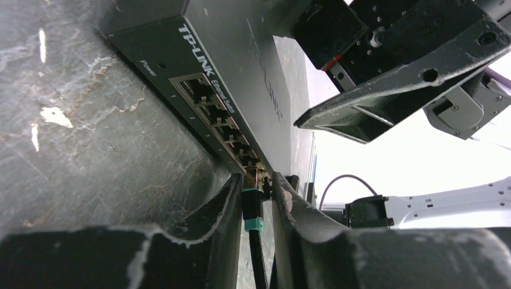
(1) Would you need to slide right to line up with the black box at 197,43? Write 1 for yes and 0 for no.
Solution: 0
